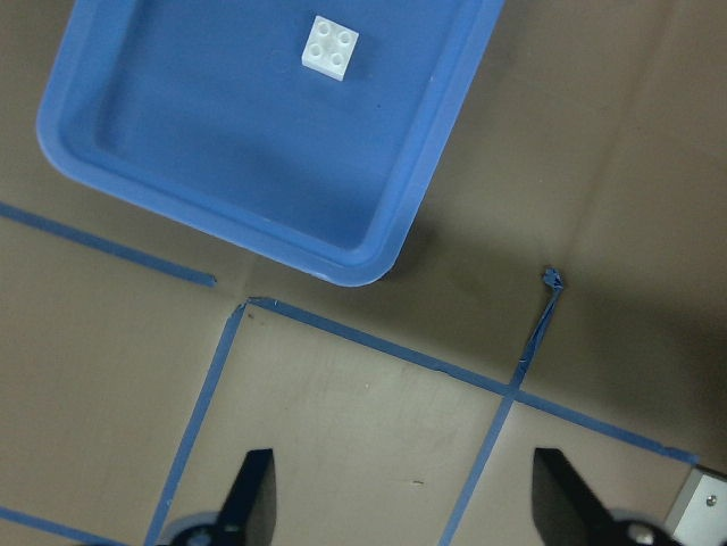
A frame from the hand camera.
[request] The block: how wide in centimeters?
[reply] Around 3.2 cm across.
